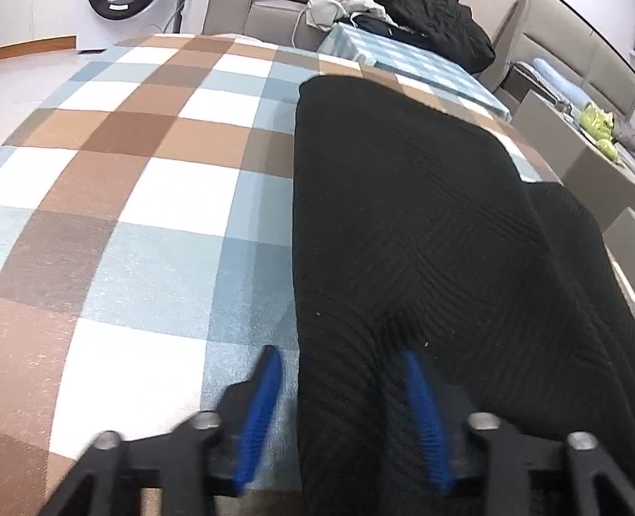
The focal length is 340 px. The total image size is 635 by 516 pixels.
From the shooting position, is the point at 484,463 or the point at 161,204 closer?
the point at 484,463

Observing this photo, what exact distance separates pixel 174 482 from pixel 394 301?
122 millimetres

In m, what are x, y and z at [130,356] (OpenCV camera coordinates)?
(-0.092, 0.047, 0.144)

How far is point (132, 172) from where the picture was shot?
8.83 inches

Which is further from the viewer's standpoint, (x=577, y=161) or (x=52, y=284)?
(x=577, y=161)

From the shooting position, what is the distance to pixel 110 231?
186mm

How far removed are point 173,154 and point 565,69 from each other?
3036 mm

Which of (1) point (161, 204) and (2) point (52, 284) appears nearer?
(2) point (52, 284)

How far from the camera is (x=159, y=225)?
0.20 meters

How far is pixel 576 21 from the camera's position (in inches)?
64.15

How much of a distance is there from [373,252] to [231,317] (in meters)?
0.08

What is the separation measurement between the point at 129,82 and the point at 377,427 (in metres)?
0.41

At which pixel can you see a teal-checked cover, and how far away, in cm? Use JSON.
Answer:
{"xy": [409, 62], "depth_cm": 117.7}

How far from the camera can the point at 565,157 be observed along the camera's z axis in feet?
2.60

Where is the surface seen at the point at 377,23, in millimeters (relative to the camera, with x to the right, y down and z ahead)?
(271, -1147, 1373)

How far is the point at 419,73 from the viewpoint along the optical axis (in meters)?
1.11

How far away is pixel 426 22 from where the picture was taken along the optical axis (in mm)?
1423

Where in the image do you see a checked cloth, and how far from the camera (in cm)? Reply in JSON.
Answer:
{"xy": [92, 229], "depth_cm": 18.3}

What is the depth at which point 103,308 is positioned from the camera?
155mm
